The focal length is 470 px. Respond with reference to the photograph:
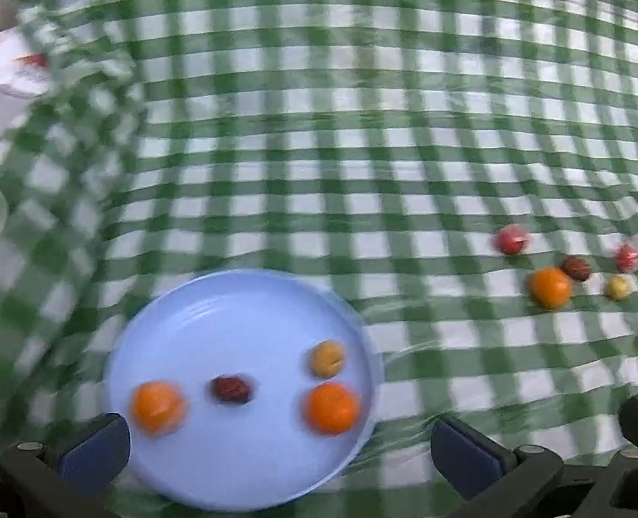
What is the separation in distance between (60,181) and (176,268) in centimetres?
13.5

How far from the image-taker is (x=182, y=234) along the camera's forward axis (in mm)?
448

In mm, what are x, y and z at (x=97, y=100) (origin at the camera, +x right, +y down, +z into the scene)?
(-232, -175, 436)

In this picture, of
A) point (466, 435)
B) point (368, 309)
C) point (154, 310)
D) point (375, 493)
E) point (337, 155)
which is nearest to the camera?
point (466, 435)

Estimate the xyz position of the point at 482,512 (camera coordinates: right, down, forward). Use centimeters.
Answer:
(2.9, 4.3, 6.8)

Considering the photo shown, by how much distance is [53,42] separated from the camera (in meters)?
0.407

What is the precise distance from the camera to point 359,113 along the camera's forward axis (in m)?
0.584

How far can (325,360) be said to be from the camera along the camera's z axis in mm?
339

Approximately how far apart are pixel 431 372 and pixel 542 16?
0.553m

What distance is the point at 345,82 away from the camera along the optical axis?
577mm

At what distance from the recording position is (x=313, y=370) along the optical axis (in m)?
0.343

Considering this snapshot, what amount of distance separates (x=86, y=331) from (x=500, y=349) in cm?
35.5

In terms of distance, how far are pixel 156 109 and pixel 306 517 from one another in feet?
1.684

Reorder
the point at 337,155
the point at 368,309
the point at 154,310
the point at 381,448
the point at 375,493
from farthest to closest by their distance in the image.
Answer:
the point at 337,155 > the point at 368,309 > the point at 154,310 > the point at 381,448 > the point at 375,493

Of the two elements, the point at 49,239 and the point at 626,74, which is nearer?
the point at 49,239

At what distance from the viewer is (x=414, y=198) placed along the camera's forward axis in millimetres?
507

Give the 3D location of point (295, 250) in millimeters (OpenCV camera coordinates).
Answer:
(-22, -8, 447)

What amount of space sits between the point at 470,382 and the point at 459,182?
0.265 m

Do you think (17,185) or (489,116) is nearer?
(17,185)

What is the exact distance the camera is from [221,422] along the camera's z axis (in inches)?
12.32

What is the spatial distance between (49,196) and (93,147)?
0.116 m

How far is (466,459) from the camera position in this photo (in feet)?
0.365

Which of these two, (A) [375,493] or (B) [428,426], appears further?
(B) [428,426]
